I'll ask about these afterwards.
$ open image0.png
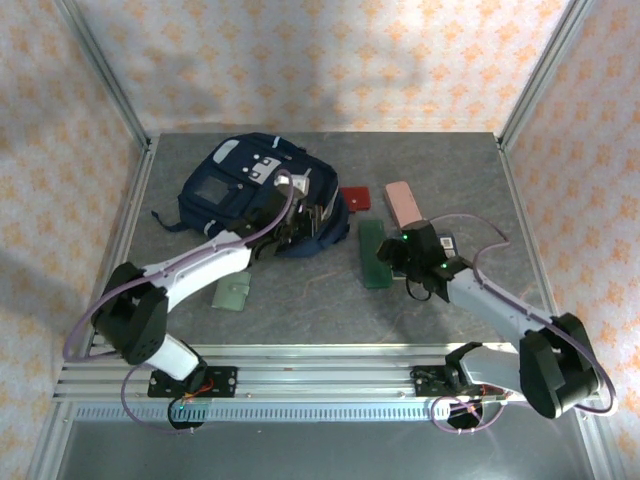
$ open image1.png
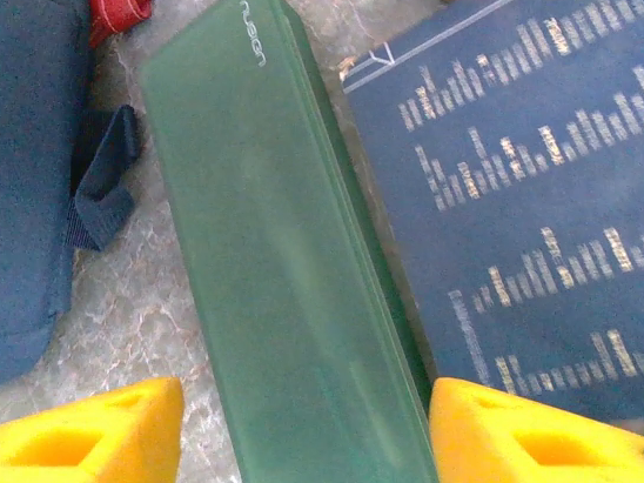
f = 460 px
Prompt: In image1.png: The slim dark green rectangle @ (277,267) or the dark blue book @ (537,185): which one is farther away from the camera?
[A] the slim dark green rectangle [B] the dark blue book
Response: A

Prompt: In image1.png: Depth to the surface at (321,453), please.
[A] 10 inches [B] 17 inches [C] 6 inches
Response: C

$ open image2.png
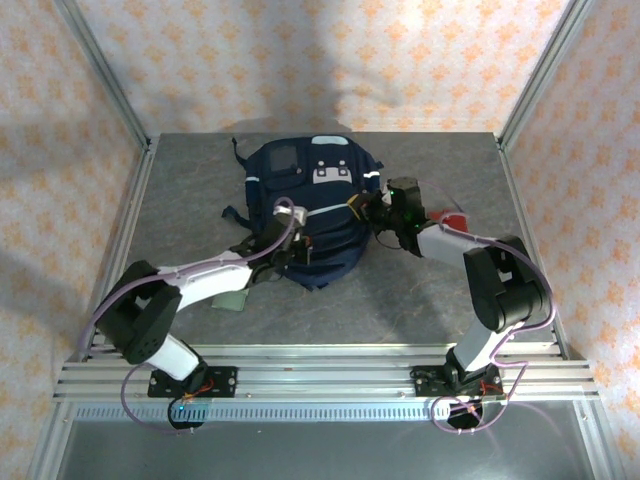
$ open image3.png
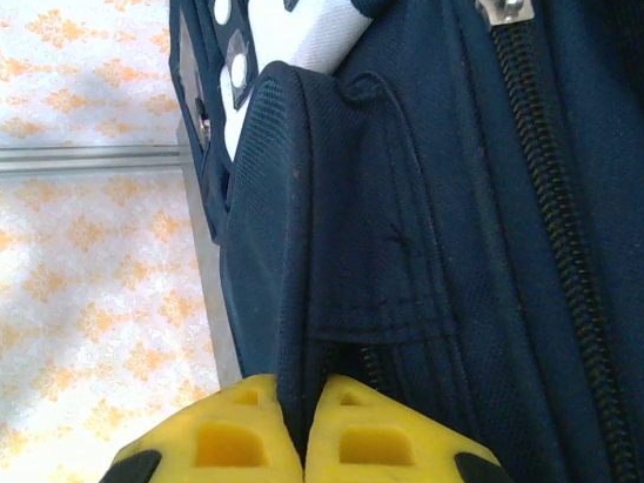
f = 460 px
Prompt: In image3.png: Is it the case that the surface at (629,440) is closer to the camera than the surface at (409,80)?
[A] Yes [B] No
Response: A

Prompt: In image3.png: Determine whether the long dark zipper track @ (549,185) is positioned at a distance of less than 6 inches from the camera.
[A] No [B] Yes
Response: B

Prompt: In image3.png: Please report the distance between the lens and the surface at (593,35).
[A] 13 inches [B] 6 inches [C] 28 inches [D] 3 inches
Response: D

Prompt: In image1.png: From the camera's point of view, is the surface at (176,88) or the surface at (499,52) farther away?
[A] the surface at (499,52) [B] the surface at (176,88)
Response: B

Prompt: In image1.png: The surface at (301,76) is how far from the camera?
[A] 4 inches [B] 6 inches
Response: B

